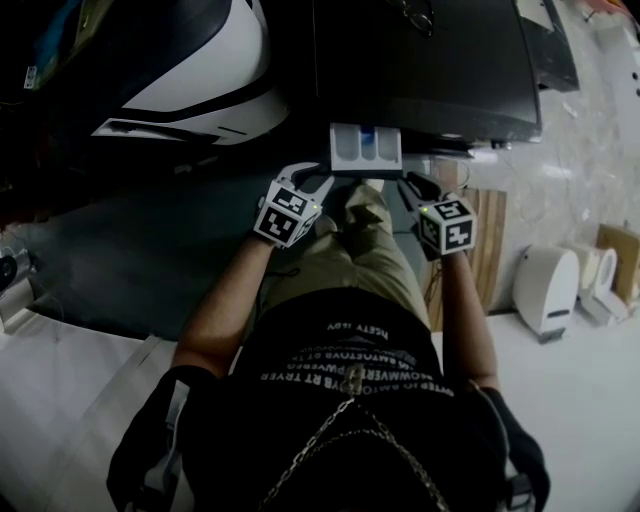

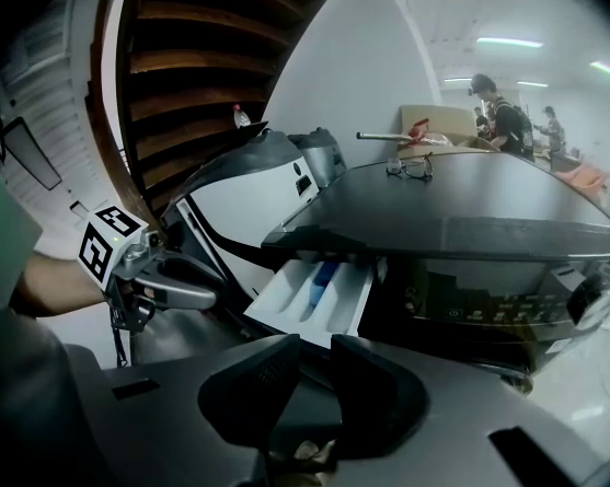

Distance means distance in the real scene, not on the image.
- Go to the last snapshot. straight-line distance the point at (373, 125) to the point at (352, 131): 20 cm
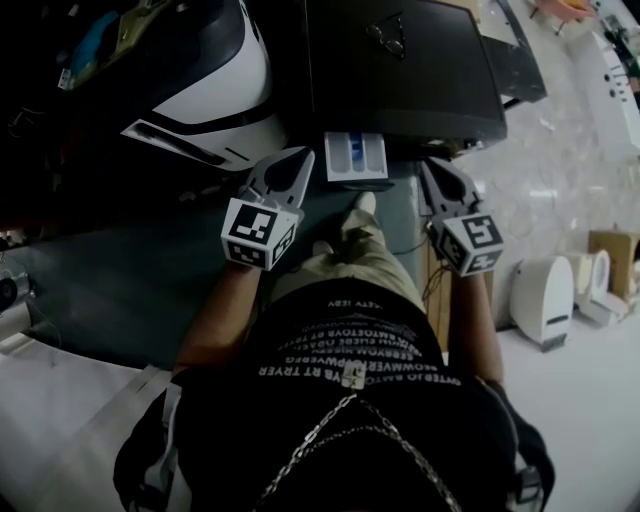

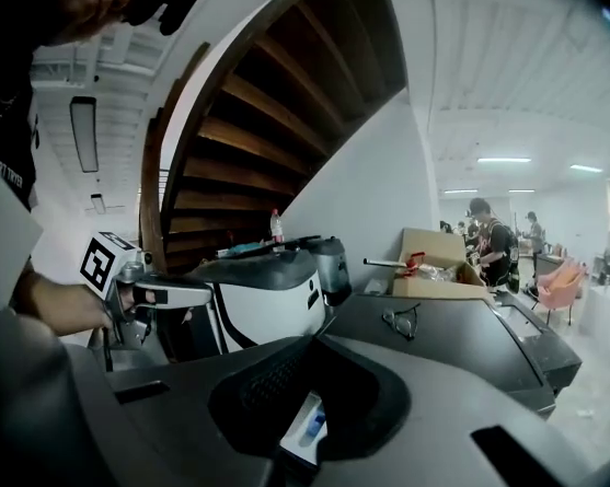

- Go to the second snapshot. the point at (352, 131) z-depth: 130 cm
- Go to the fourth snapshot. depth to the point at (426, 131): 168 cm
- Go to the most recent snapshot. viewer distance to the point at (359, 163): 155 cm
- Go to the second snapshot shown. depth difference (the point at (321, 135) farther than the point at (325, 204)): 70 cm
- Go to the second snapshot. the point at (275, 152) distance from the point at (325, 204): 32 cm
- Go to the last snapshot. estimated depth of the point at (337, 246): 138 cm
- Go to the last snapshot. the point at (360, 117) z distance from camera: 139 cm
